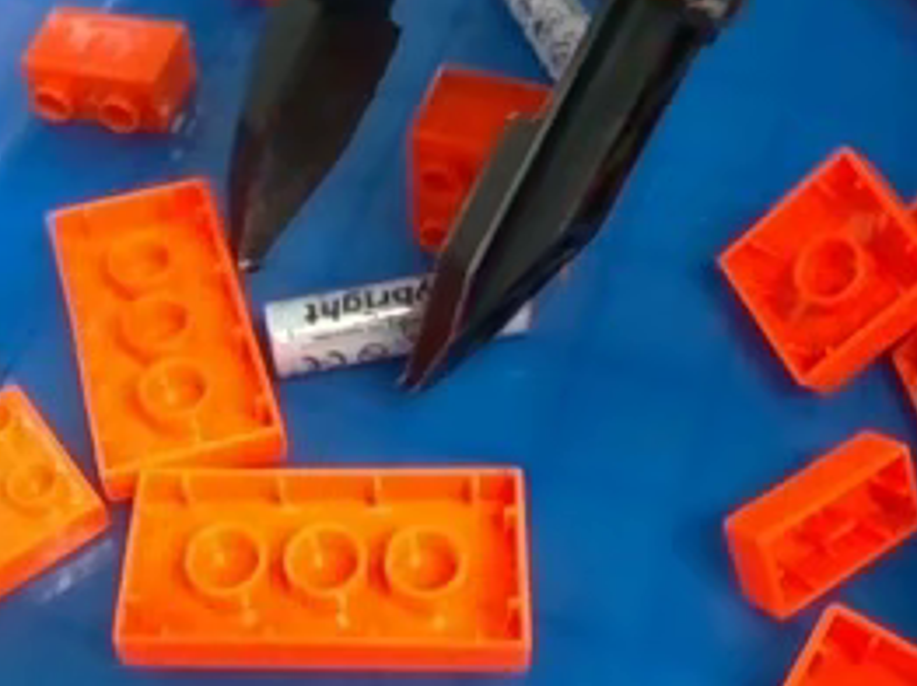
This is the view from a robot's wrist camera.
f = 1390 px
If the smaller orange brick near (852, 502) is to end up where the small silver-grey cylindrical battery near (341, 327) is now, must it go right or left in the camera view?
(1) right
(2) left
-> 2
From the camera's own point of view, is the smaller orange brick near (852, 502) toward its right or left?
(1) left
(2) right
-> 2
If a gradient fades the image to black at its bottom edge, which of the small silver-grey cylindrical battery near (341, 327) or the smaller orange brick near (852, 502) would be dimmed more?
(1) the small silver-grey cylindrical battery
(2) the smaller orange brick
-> 2
